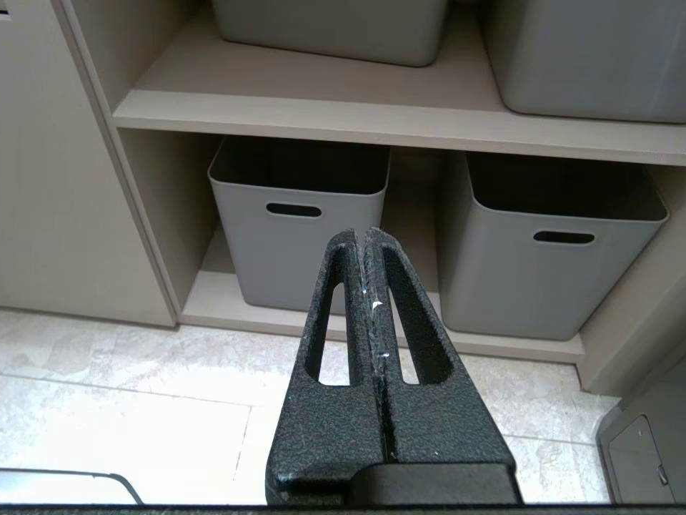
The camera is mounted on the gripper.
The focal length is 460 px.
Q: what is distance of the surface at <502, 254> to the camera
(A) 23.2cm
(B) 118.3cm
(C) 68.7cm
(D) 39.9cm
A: C
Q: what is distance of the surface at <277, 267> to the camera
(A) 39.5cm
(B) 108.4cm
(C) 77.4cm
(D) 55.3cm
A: C
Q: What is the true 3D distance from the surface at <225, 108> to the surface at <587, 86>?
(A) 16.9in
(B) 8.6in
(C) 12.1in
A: A
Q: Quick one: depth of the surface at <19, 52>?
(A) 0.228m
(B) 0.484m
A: B
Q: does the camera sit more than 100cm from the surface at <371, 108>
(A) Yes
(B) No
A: B
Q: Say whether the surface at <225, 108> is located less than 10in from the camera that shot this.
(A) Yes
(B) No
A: B
